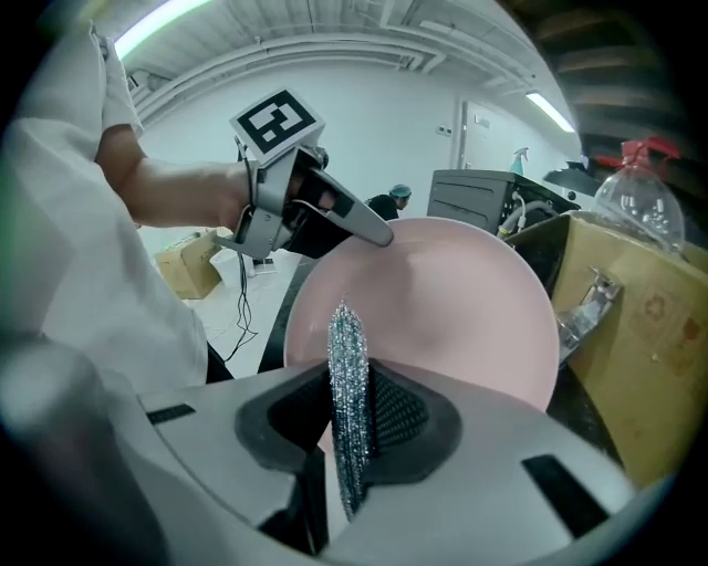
From where the camera is, is the point at column 496, row 228 the more distant one compared to the scrubber at column 347, row 376? Return a boolean.
true

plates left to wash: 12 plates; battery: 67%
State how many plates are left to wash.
12 plates

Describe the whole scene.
A person in a white top uses a hand-held gripper to hold a pink plate, while the nearer gripper holds a sparkly scrubber in front of it. Behind them is a white-walled room with a cardboard box on the right and another person in the background.

How much more distant than the point at column 425, row 262 is the point at column 261, row 296? Roughly is fine.
143 cm

How far is the scrubber at column 347, row 376 from the point at column 396, row 282? Roughly is fine.
13 cm

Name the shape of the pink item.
Round

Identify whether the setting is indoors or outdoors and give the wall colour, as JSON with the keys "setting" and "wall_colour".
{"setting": "indoors", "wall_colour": "white"}

